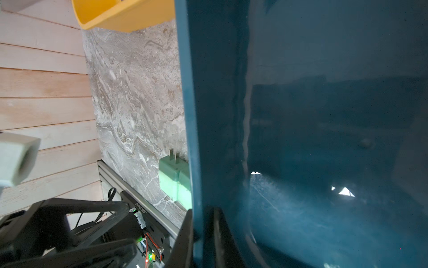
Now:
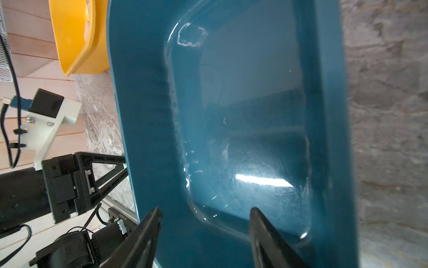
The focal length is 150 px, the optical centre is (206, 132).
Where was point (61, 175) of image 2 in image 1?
moved
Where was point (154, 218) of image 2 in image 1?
on the gripper
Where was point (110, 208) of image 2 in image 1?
[122, 191]
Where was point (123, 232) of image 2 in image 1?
[142, 227]
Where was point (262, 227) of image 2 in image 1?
on the gripper
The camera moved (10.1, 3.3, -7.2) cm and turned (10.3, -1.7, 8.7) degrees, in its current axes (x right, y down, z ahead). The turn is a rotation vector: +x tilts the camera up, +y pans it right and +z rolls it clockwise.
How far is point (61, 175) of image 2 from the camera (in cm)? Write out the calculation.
Same point in image 1: it moved, so can't triangulate
Depth: about 17.0 cm
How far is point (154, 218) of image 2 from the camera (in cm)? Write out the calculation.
Same point in image 1: it moves with the camera, so can't triangulate
Depth: about 8.1 cm
